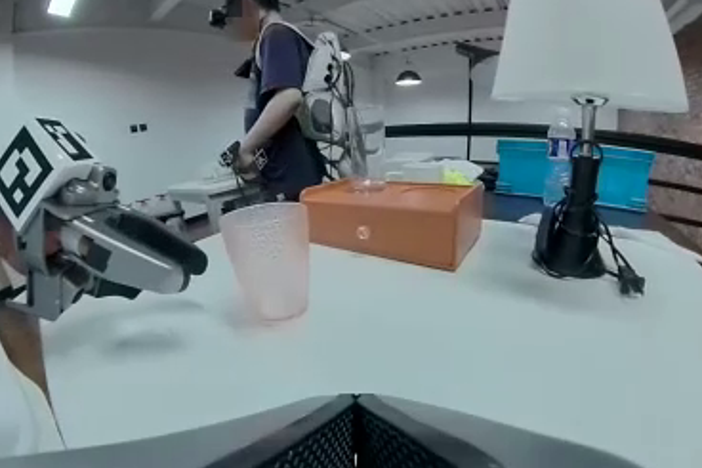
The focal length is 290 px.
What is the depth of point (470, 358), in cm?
20.1
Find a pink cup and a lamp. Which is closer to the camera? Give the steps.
Pink cup: at (266, 260), depth ≈ 22.5 cm
Lamp: at (580, 62), depth ≈ 17.3 cm
Compare the depths: 17.3 < 22.5
Closer to the camera: lamp
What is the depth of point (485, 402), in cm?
16.3
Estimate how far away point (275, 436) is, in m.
0.07
